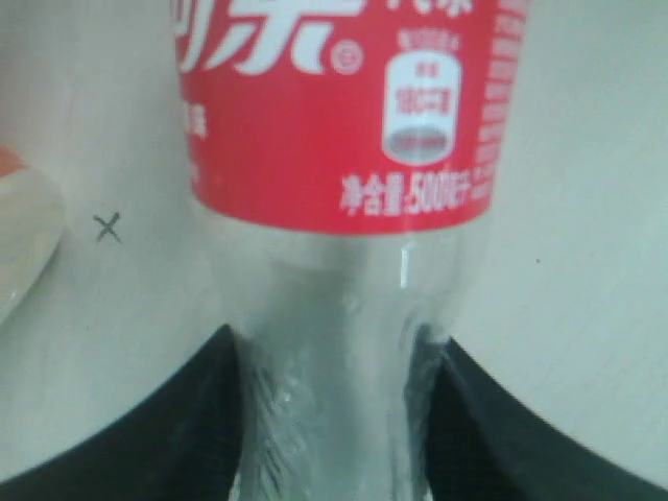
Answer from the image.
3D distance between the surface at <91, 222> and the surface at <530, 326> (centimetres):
12.5
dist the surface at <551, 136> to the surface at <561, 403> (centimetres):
8.0
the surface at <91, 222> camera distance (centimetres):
13.7
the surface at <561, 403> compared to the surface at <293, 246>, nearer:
surface at <293, 246>
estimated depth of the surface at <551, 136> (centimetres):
13.4
